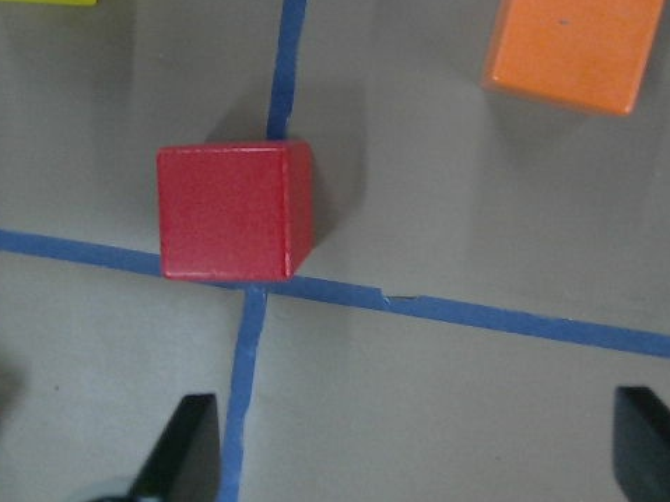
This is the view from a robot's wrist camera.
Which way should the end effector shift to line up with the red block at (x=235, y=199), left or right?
Left

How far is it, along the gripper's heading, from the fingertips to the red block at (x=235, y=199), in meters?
0.078m

